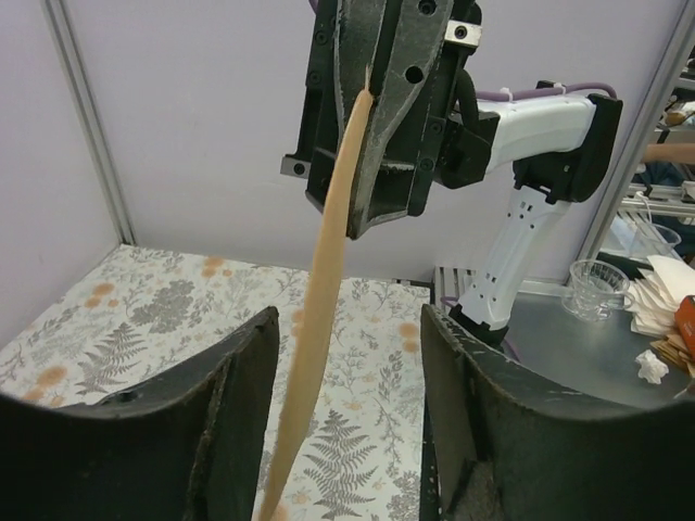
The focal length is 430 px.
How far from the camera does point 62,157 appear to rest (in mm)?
800

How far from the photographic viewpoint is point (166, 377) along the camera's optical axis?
0.09 metres

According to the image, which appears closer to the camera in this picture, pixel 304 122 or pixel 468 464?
pixel 468 464

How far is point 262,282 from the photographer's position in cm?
88.4

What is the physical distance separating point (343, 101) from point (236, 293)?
0.73 meters

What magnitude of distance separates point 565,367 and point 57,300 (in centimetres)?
94.7

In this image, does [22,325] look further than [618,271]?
No

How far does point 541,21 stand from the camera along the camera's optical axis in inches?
26.26

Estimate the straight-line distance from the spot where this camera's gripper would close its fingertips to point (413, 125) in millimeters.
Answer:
104

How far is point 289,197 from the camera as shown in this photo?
2.945 ft

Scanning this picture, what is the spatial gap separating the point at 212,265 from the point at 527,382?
2.987 feet

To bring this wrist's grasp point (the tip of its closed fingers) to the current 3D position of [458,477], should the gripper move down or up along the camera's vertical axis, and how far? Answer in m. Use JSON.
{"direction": "down", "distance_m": 0.029}

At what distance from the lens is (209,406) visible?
0.251ft

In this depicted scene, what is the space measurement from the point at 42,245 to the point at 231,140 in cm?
40.1

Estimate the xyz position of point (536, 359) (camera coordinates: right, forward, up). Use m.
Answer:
(0.320, 0.741, -0.172)

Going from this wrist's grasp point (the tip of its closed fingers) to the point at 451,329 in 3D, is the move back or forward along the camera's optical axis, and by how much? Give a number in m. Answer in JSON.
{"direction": "back", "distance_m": 0.031}

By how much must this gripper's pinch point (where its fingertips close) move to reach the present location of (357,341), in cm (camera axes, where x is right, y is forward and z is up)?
(0.9, 61.2, -12.3)

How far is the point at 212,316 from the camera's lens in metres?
0.80

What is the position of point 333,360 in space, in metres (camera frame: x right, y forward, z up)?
(-0.034, 0.723, -0.168)

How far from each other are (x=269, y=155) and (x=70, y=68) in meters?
0.39

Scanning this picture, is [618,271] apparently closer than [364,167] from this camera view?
No

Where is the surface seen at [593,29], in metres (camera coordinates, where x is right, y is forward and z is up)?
(0.378, 0.665, 0.367)

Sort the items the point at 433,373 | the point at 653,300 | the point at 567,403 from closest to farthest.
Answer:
the point at 567,403
the point at 433,373
the point at 653,300

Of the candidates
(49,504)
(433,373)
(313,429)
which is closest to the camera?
(49,504)

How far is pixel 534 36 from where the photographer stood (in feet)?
2.23

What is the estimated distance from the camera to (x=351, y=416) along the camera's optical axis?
2.089 feet
